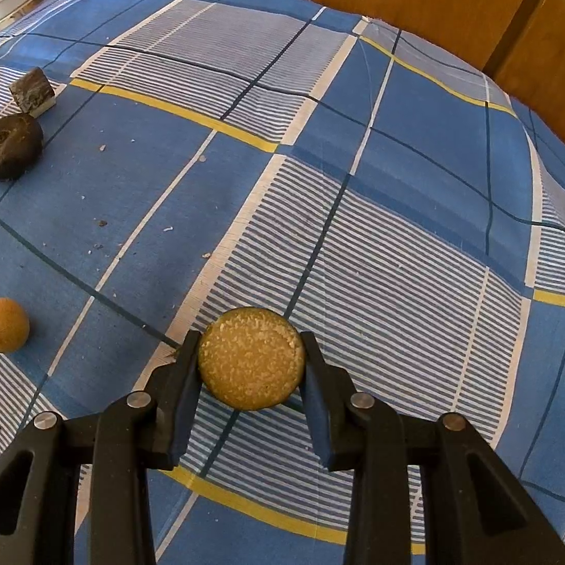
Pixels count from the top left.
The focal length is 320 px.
> Before I do anything, I need to know how wide the round yellow fruit at [251, 354] is. Roughly is fine.
35 mm
> how far is it the small yellow fruit at [5, 324] to the round yellow fruit at [251, 354]
Roughly is fine.
103 mm
> Of the round yellow fruit at [251, 354] and the cloth at [291, 155], which sits deeper in the scene?
The cloth
> Where along the depth axis is the dark round fruit at [12, 141], counting from the camera? Roughly is fine.
133 mm
